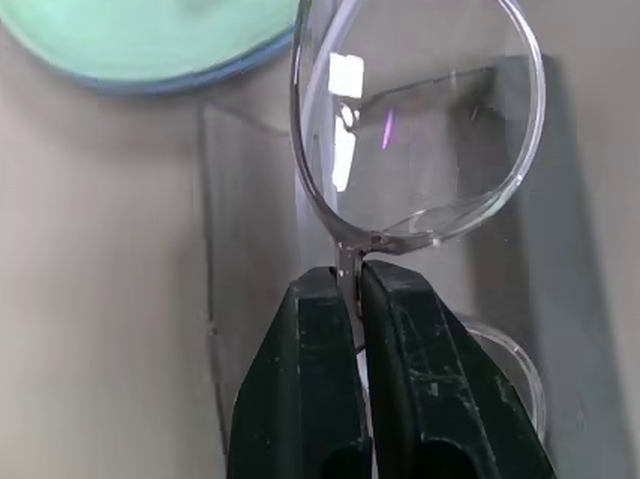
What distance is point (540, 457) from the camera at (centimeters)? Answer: Close to 6.4 centimeters.
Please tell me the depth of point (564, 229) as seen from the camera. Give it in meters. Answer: Looks like 0.171 meters.
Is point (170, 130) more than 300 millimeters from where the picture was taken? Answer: No
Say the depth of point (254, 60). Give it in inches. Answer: Somewhere near 7.9 inches.
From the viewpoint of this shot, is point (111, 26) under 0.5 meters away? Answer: Yes
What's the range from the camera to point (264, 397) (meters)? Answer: Its depth is about 0.069 meters.
